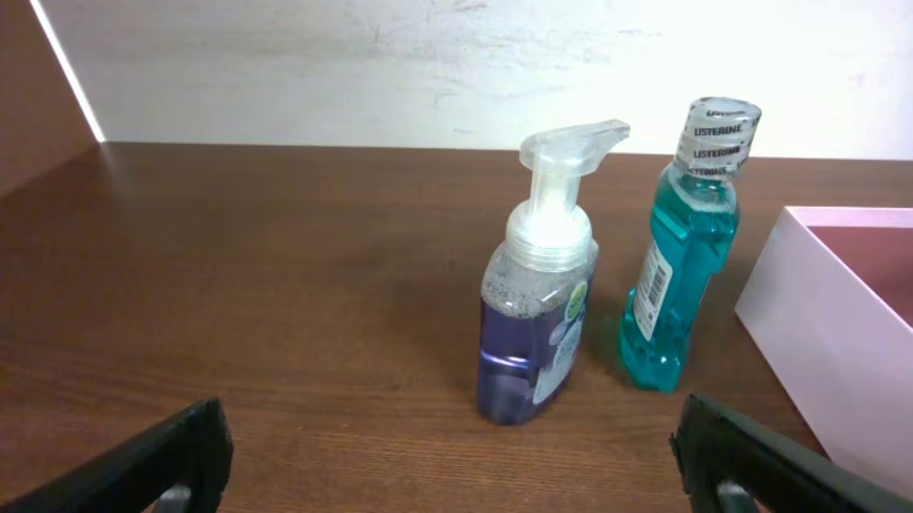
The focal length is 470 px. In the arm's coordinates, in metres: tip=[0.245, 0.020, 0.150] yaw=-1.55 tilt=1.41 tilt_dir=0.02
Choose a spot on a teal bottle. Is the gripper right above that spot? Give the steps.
Teal bottle: pixel (695, 205)
Going straight down, the gripper lands: below the image
Gap right in the image ≈ 0.119 m
Gap up in the image ≈ 0.145 m
Image right, in the arm's axes = (cos(yaw), sin(yaw)) = (cos(-1.55), sin(-1.55)) = (0.021, -1.000)
Image up, in the arm's axes = (-sin(yaw), cos(yaw)) = (1.000, 0.021)
Move = gap right × image right + gap up × image up = 0.119 × (0.021, -1.000) + 0.145 × (1.000, 0.021) = (0.147, -0.116) m
Goal = tip + move = (0.245, 0.020) + (0.147, -0.116) = (0.392, -0.096) m
Distance to move = √(0.147² + (-0.116)²) = 0.187 m
Lined up (within 0.02 m)? 0.187 ≥ 0.02, so no
